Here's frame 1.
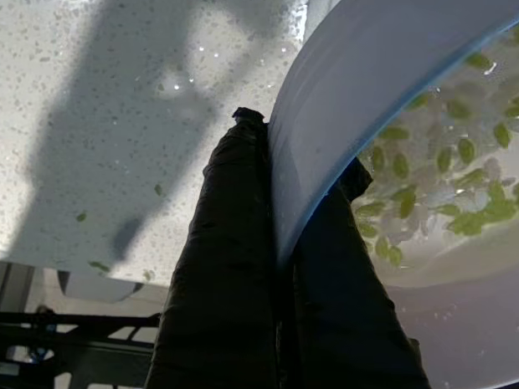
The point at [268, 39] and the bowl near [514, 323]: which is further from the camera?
point at [268, 39]
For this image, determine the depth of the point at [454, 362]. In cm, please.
17.6
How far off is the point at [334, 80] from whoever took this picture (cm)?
10.4
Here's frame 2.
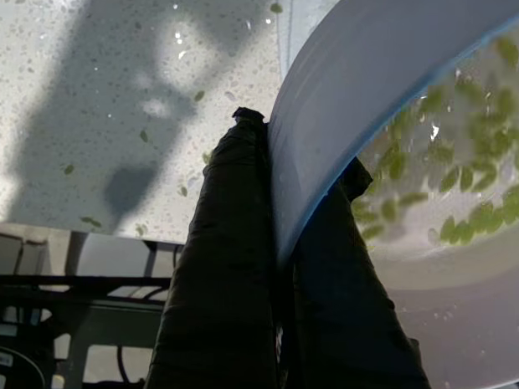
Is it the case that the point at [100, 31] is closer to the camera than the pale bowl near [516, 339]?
No.
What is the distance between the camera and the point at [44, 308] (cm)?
40.2
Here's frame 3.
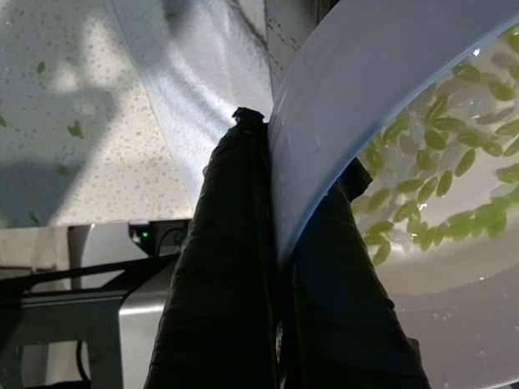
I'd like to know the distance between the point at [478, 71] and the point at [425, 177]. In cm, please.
3.3
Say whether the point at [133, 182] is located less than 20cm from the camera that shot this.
No.
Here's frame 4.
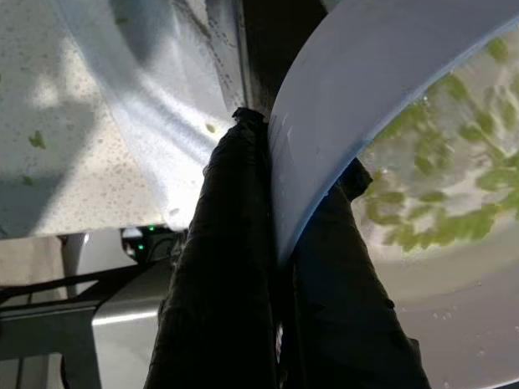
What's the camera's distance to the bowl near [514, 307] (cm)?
17.6
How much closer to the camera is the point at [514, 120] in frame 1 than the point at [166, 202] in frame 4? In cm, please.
27.5
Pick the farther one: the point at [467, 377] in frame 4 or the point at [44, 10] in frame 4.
point at [44, 10] in frame 4
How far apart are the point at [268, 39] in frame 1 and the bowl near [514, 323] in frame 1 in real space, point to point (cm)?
21.5
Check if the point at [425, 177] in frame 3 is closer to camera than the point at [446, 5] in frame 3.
No.
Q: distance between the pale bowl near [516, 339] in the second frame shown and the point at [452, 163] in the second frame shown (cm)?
6.0
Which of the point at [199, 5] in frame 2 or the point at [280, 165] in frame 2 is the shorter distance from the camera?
point at [280, 165] in frame 2
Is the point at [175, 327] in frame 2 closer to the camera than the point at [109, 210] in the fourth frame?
Yes.
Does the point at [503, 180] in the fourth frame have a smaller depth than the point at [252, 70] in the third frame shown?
Yes.
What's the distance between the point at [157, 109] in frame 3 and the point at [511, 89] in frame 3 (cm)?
27.2
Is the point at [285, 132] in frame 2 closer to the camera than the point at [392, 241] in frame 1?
Yes.
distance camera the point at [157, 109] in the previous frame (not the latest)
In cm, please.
38.3
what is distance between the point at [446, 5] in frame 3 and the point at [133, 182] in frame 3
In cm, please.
34.6
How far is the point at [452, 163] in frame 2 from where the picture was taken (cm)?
16.4
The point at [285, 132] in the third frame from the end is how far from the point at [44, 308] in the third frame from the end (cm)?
34.7
